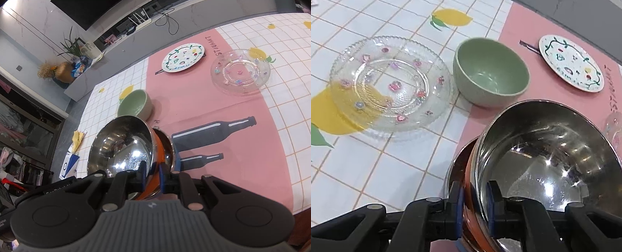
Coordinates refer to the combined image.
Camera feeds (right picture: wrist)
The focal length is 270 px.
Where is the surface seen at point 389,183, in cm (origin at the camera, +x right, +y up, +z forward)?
(-7.5, -5.5, 25.2)

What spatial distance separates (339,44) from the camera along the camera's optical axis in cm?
32.3

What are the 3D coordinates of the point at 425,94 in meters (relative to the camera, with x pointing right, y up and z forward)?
(-0.050, 0.038, 0.323)

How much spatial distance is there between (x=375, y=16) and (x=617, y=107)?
17.90 inches

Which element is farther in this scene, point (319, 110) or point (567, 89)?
point (567, 89)

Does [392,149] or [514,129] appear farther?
[392,149]

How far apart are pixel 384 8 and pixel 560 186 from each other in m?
0.37

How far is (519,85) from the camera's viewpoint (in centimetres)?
33.2

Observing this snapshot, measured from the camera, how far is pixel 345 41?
0.33 m

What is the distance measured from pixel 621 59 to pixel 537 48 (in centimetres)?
134.1

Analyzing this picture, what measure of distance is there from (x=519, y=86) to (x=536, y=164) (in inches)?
5.96

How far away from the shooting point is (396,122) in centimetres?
29.1

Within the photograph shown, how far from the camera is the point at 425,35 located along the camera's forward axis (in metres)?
0.38

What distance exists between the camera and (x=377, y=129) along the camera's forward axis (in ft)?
0.91

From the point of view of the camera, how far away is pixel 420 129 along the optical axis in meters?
0.30

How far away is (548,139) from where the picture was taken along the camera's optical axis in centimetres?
20.3

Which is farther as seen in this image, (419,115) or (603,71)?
(603,71)

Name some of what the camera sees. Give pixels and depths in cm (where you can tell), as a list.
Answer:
- painted white plate (572,62): 46.9 cm
- green bowl (491,71): 36.0 cm
- large glass plate (390,87)
